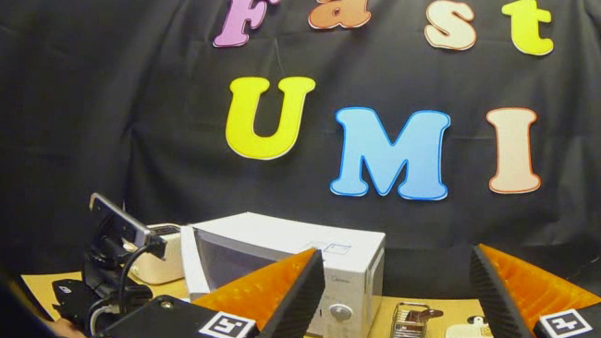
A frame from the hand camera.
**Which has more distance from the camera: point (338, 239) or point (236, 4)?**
point (236, 4)

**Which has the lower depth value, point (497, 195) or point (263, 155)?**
point (497, 195)

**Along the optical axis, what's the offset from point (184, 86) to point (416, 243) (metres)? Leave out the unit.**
-0.312

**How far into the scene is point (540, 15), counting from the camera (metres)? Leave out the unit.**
0.675

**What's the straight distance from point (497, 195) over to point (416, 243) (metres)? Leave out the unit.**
0.295

